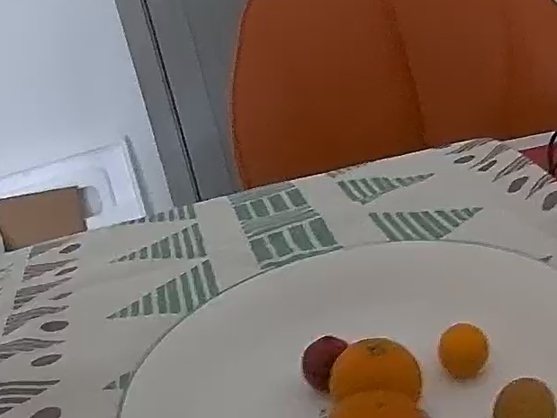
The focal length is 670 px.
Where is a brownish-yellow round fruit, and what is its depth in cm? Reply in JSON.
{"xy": [524, 413], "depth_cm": 22.4}
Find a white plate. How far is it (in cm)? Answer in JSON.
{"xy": [209, 397], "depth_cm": 29.6}
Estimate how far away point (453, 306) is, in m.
0.301
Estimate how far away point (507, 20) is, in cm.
72.3
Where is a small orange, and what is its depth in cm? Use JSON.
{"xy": [373, 365], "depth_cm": 25.5}
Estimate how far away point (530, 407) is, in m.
0.223
